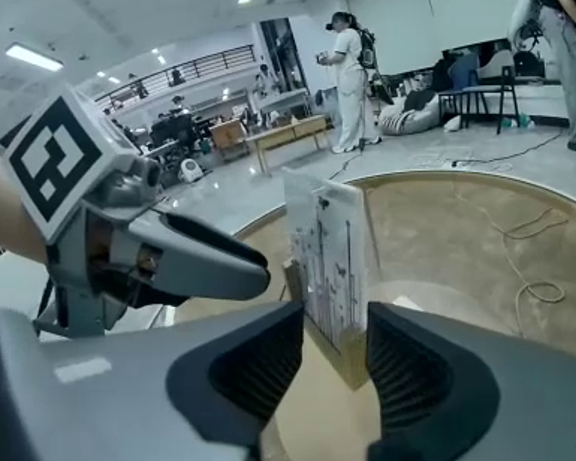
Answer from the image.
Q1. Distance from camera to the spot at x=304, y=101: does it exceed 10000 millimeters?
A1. no

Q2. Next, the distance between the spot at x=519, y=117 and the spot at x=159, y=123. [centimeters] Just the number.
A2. 588.6

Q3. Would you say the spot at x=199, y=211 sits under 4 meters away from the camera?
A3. yes

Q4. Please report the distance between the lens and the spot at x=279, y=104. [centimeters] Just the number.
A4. 451.0

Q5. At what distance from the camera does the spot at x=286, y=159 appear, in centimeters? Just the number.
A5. 278.7

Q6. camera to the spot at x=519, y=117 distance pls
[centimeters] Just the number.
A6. 120.9

